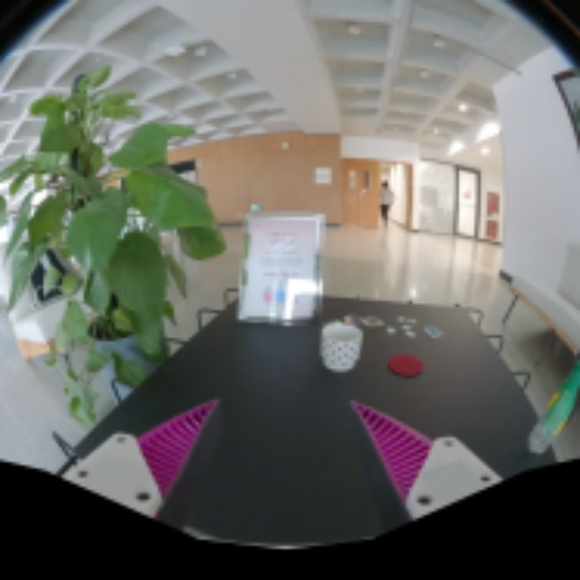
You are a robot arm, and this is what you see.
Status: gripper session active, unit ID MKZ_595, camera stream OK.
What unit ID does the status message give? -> The unit ID is MKZ_595.
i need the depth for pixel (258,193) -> 7.61 metres
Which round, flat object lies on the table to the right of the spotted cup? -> A dark red disc lies to the right of the cup.
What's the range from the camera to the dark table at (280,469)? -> 0.33 metres
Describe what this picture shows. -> A fisheye view shows a gripper with magenta fingers above a dark table holding a spotted cup, a red disc and a framed sign, with a leafy plant to the left and a hall behind.
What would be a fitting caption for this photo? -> A robot gripper reaches over a dark table in a bright, spacious lobby.
